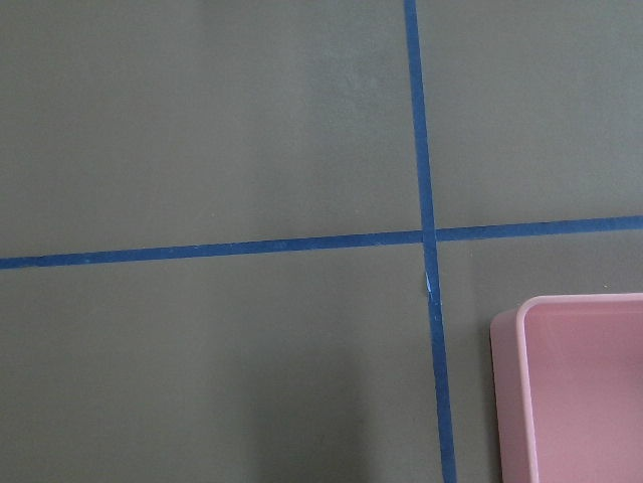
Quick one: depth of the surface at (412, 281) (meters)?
0.369 meters
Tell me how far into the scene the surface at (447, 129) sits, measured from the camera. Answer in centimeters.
38.4 centimeters
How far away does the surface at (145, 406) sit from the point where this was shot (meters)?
0.378 meters
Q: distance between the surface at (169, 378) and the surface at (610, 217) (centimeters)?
37.2 centimeters
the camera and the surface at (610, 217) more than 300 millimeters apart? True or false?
True
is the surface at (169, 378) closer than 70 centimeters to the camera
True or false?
True
